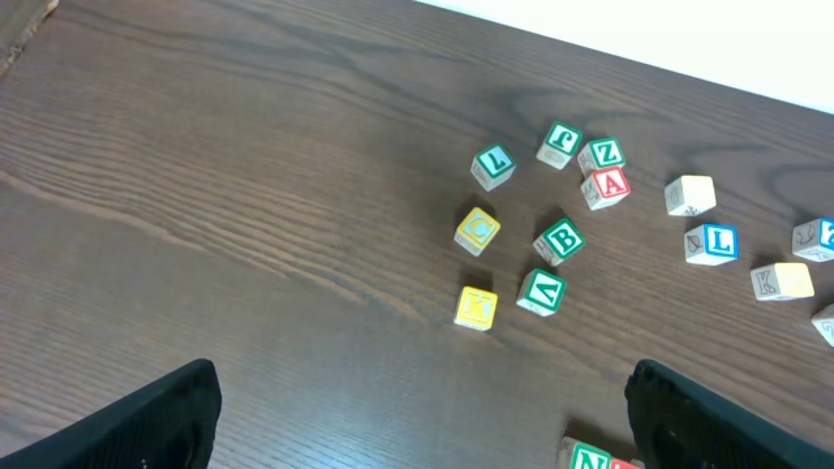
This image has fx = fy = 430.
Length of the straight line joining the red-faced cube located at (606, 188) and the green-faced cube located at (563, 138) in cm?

6.3

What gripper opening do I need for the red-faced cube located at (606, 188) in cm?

4.0

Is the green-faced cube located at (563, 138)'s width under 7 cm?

yes

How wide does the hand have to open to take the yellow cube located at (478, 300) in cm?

3.2

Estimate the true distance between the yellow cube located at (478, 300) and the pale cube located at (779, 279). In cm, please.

27.4

